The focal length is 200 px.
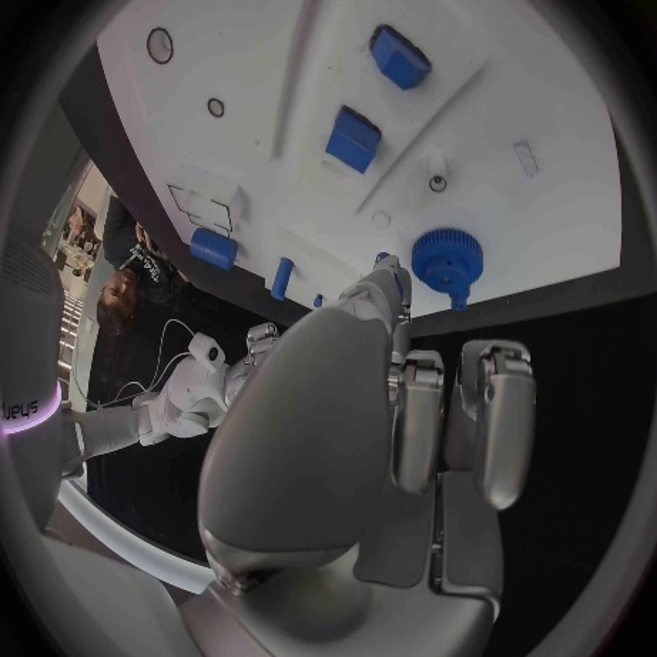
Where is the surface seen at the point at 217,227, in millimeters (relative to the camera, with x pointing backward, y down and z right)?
(-185, -93, -126)

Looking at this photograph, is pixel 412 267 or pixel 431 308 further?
pixel 431 308

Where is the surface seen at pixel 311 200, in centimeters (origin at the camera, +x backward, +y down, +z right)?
(-14.0, -8.2, -1.4)

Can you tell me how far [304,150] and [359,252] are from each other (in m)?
0.102

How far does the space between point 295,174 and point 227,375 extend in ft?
0.846

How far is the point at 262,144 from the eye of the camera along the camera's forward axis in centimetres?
9.6

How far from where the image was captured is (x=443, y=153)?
7.6 centimetres

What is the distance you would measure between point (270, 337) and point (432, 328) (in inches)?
10.36

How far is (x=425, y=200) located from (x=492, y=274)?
9.0 centimetres

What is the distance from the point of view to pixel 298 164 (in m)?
0.105

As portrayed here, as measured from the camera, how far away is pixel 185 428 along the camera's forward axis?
26.5 centimetres

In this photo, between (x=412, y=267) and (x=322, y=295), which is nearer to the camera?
(x=412, y=267)

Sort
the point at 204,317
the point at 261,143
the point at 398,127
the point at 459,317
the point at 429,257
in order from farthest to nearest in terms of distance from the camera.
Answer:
the point at 204,317, the point at 459,317, the point at 429,257, the point at 261,143, the point at 398,127

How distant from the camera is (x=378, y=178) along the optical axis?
0.100 metres

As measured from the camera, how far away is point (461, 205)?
9.8 cm

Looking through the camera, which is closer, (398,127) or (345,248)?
(398,127)

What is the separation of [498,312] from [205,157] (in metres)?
0.334

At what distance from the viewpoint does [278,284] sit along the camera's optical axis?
203 millimetres

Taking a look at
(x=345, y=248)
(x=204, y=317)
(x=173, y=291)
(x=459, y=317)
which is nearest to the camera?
(x=345, y=248)

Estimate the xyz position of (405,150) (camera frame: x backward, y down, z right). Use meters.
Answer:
(-0.084, -0.079, 0.042)

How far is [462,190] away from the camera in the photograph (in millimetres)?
89

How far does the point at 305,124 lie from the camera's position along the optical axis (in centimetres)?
8.0

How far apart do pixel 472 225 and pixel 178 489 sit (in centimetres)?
148.2
